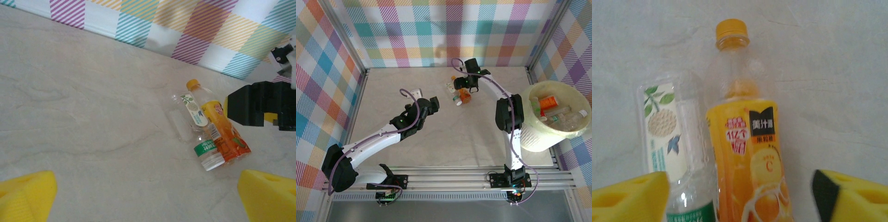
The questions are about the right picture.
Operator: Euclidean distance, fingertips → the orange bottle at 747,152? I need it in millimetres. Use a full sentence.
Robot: The Euclidean distance from the gripper fingertips to the orange bottle at 747,152 is 36 millimetres.
